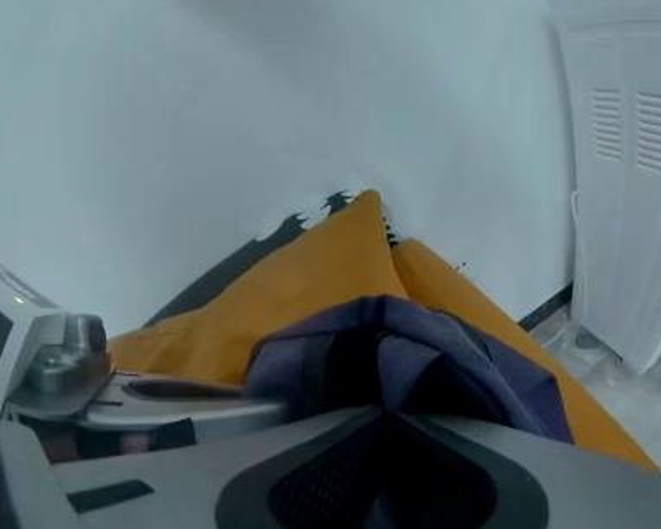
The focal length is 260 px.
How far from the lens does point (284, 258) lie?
0.870 ft

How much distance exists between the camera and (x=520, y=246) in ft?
1.54

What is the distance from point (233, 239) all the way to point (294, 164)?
0.14 meters

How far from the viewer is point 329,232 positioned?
0.25 metres

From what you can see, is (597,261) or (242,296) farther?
(597,261)

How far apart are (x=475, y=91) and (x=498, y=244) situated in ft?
0.98

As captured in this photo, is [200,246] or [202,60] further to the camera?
[200,246]

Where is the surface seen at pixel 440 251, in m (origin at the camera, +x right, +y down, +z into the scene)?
(0.200, -0.025, 0.451)

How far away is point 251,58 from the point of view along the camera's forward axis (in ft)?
0.96

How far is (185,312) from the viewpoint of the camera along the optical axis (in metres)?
0.40

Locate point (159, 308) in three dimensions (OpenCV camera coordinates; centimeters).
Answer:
(-29.6, 7.2, 43.1)

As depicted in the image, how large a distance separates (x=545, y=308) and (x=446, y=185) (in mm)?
563

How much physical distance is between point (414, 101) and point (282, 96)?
0.18m

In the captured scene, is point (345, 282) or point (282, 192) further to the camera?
point (282, 192)

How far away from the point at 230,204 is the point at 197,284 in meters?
0.14

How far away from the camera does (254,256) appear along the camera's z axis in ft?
1.23

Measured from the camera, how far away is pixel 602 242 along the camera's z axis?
1.204 feet

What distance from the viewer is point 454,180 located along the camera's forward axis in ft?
1.29

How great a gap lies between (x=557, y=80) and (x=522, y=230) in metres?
0.31

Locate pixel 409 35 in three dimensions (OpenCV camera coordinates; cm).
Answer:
(9.1, -32.0, 28.9)

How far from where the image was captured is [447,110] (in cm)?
34.0

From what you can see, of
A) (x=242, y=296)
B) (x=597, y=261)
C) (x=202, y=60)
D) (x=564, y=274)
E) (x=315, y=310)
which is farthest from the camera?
(x=564, y=274)

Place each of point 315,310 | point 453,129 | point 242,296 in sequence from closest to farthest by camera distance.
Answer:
point 315,310
point 242,296
point 453,129
